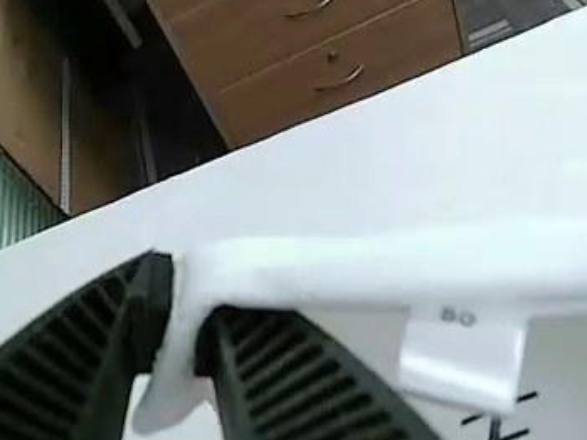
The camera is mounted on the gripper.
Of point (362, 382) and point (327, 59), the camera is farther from point (327, 59).
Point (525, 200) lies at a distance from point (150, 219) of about 28.4 cm.
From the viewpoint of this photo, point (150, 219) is 61.3 cm away.
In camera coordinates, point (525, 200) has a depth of 50.9 cm.
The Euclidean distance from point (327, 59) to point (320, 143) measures 111.6 cm.
